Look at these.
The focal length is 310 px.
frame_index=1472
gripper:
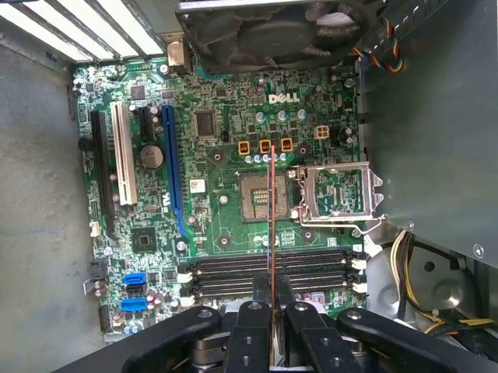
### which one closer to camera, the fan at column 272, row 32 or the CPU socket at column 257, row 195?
The fan.

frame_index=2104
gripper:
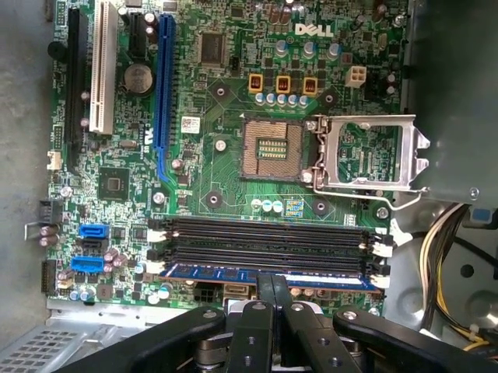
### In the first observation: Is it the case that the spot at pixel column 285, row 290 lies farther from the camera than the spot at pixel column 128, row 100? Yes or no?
No.

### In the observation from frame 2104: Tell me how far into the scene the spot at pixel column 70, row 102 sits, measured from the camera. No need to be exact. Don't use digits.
Twenty-one centimetres.

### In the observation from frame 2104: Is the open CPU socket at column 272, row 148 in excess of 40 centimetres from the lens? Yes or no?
No.

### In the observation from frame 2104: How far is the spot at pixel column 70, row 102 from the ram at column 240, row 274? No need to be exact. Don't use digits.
Sixteen centimetres.

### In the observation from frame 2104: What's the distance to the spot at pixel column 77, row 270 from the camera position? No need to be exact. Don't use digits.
Twenty-two centimetres.

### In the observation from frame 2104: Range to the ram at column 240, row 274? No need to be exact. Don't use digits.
Twenty centimetres.

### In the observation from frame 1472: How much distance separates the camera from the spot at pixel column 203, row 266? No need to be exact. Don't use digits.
Twenty-seven centimetres.

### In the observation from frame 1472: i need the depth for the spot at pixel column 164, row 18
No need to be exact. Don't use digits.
Twenty centimetres.

